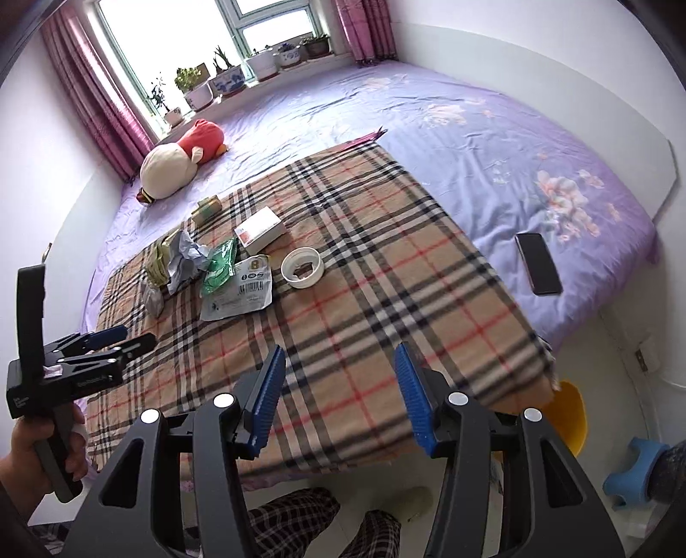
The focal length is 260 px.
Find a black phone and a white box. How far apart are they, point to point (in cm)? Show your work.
Black phone: pixel (538, 263), depth ≈ 43.8 cm
White box: pixel (260, 229), depth ≈ 27.6 cm
Difference across the image ≈ 50.1 cm
Depth difference = 43.8 - 27.6 = 16.2 cm
Total distance = √(difference across the image² + depth difference²) = √(50.1² + 16.2²) = 52.7 cm
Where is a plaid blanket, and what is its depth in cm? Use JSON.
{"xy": [386, 266], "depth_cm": 22.8}
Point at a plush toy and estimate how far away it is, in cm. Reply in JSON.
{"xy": [180, 161], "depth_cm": 95.8}
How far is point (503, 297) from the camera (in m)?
0.182
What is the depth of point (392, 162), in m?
0.311
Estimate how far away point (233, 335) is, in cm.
23.0
